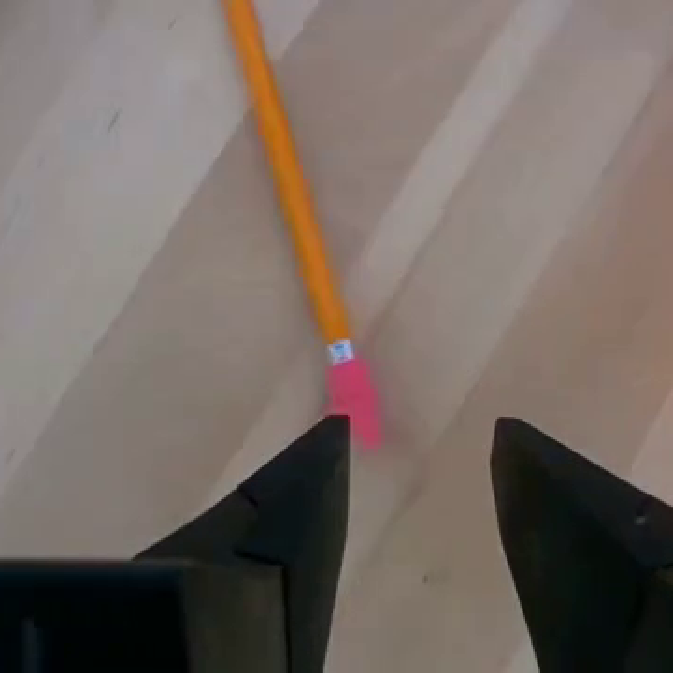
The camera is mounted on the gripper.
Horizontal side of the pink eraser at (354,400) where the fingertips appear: right
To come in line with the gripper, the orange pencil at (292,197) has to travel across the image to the right.
